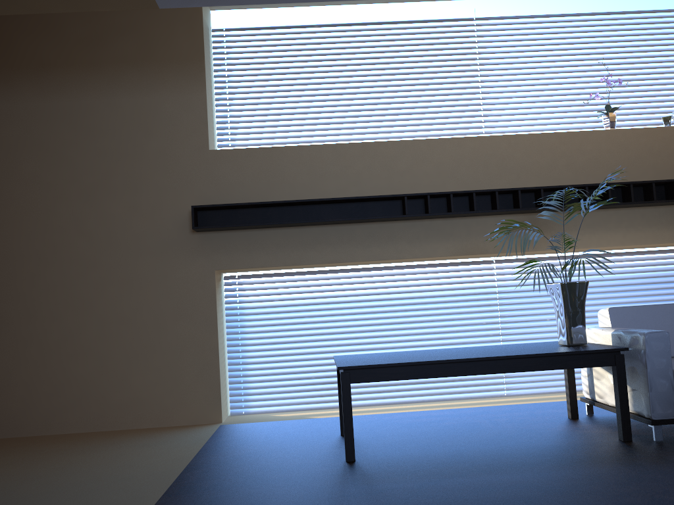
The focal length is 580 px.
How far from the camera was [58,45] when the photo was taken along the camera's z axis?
5.51 m

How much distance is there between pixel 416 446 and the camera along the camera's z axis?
13.1 ft

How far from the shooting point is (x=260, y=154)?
18.1ft

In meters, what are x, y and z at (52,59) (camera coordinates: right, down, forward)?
(-2.68, -1.97, 5.50)

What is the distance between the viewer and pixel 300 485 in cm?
326

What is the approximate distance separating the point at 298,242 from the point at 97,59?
258 cm

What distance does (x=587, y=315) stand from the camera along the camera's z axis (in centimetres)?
587

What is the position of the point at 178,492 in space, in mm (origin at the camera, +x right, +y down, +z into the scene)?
(-886, 1261, 3268)

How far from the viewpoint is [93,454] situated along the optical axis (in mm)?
4373

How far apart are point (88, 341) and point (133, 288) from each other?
0.62 m

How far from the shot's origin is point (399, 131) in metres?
5.93

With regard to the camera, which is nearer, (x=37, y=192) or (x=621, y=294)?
(x=37, y=192)

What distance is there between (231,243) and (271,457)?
2.19 metres

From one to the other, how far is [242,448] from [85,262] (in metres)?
2.40

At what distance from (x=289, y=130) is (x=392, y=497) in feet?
13.0

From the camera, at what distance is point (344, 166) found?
5526mm

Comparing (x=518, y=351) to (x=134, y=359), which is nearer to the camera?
(x=518, y=351)

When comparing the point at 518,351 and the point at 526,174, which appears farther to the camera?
the point at 526,174

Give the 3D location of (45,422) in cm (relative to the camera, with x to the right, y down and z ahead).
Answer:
(-263, 139, 526)

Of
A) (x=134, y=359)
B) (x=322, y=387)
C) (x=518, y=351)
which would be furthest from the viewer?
(x=322, y=387)

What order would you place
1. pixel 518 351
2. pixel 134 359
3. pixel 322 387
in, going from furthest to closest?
pixel 322 387
pixel 134 359
pixel 518 351

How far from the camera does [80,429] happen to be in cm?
527

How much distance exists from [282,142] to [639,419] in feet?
13.0
